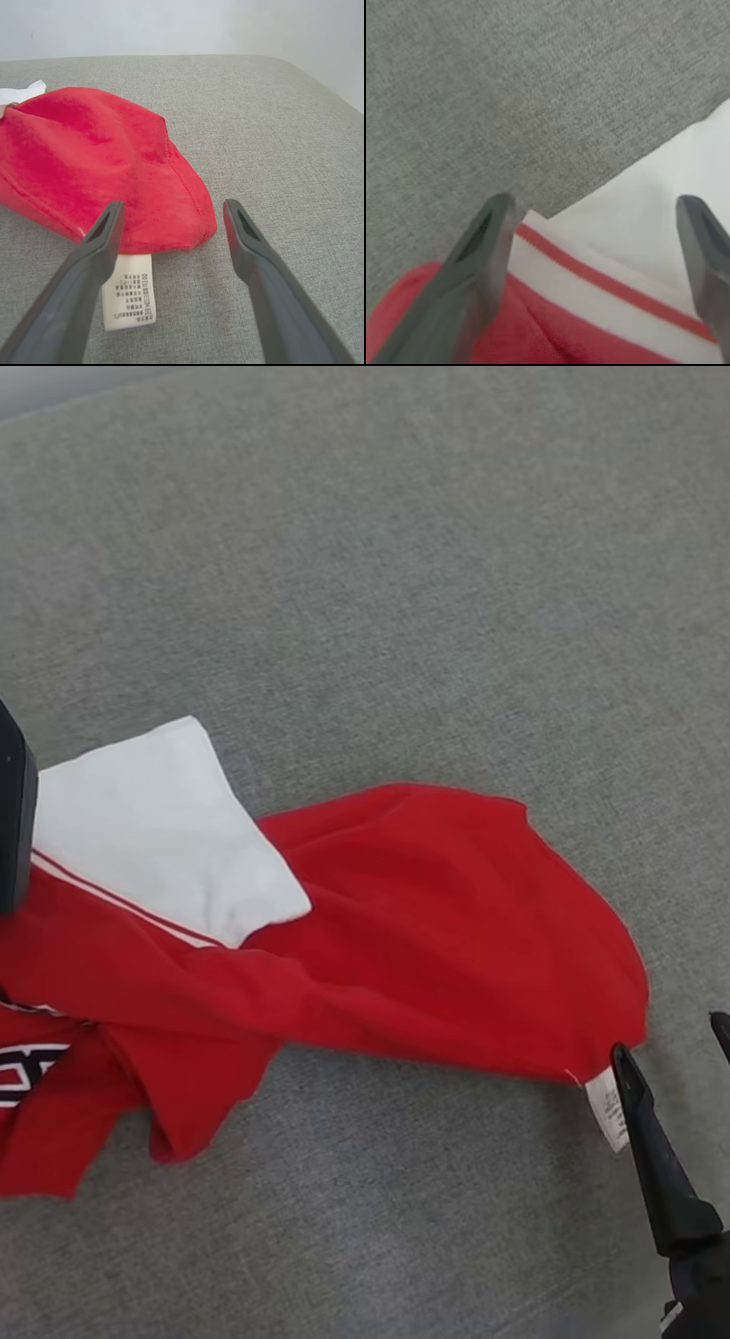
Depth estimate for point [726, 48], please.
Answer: roughly 12.1 centimeters
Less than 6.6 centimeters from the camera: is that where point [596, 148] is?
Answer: no
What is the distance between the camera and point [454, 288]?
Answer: roughly 7.9 centimeters
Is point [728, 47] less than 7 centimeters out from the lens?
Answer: no
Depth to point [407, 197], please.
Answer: roughly 11.1 centimeters
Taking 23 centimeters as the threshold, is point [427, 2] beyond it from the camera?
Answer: no
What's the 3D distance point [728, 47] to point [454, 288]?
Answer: roughly 10.5 centimeters
